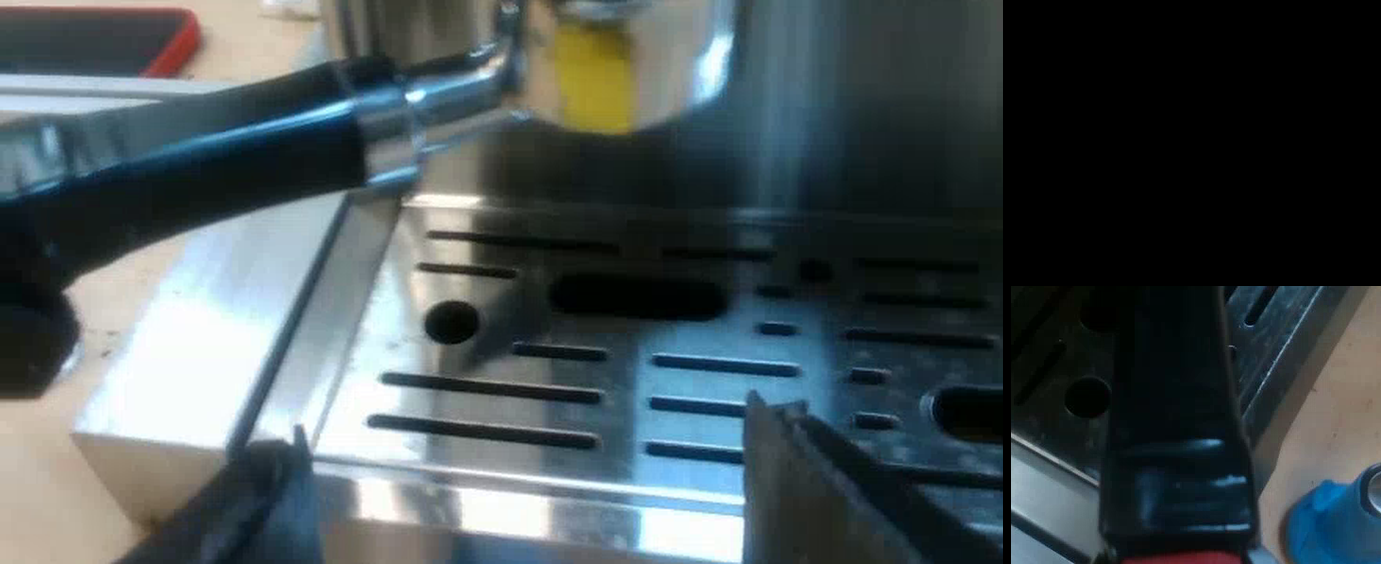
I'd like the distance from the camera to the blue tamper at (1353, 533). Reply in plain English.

Seen from the camera, the blue tamper at (1353, 533) lies at a depth of 21.8 cm.

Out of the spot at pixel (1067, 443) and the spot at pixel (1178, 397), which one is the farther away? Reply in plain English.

Between the spot at pixel (1067, 443) and the spot at pixel (1178, 397), the more distant from the lens is the spot at pixel (1067, 443).

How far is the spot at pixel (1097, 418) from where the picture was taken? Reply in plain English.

The camera is separated from the spot at pixel (1097, 418) by 22.9 cm.

